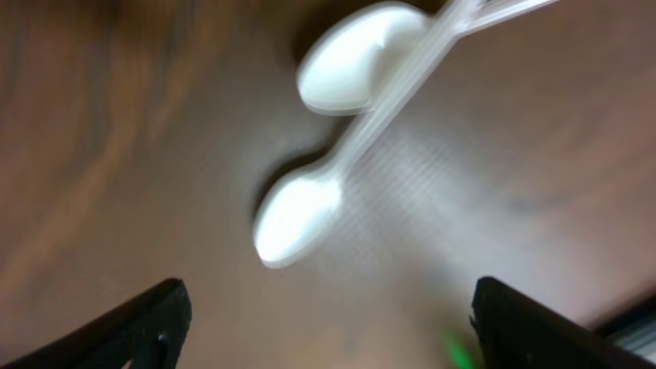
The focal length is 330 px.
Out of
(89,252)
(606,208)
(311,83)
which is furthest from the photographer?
(606,208)

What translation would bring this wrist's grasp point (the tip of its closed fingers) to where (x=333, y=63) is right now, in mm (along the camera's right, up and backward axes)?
(4, 86, -46)

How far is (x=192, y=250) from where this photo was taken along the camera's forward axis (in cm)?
19.5

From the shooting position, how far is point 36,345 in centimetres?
22.1

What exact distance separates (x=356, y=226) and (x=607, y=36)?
158 mm

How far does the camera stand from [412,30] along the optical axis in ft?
0.461

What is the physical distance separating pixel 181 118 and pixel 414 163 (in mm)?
121

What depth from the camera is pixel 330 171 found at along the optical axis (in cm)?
17.9

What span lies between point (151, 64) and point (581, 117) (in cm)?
22.0

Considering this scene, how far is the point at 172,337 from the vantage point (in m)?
0.086

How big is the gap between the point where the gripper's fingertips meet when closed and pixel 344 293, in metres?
0.146

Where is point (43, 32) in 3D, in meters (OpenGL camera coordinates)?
(-0.109, 0.059, -0.128)

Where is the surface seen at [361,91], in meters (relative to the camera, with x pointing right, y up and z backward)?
(0.017, 0.043, -0.155)

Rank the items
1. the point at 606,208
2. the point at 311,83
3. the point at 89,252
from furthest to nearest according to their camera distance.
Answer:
the point at 606,208
the point at 89,252
the point at 311,83

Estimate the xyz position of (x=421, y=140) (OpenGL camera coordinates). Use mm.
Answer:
(51, 22, -176)

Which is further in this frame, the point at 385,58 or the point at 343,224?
the point at 343,224

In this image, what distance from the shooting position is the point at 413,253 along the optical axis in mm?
222

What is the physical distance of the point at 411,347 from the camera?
0.284 m

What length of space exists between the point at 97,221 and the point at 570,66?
0.843 ft

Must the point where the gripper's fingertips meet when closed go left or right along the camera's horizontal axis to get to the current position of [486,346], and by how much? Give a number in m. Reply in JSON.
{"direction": "right", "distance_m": 0.043}

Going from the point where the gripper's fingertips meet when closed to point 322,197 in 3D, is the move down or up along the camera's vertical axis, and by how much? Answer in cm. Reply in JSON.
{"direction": "up", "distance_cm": 2.7}

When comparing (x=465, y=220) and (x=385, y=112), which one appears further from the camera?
(x=465, y=220)

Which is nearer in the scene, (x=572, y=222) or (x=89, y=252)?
(x=89, y=252)

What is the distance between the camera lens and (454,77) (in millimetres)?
160

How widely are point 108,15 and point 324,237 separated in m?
0.149

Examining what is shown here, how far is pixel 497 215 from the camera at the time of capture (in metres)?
0.213

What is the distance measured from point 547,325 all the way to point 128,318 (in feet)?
0.281
